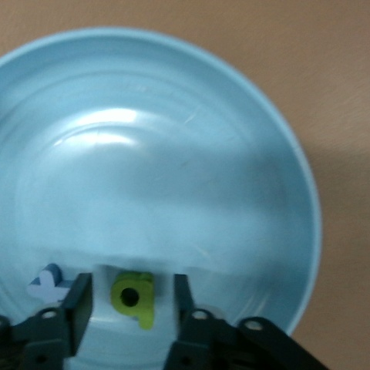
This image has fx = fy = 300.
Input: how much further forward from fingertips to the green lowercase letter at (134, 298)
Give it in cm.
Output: 0.6 cm
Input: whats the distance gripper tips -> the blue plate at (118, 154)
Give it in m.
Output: 0.081 m
